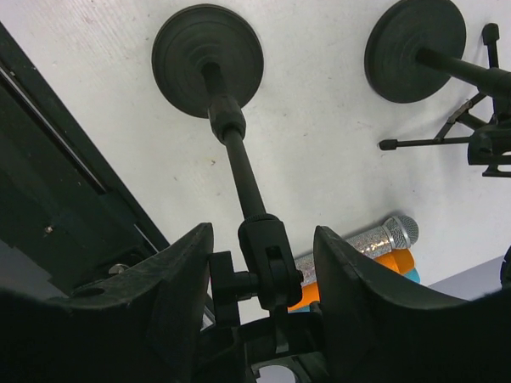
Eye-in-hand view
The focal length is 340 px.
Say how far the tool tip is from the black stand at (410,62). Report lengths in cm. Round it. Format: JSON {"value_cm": 31}
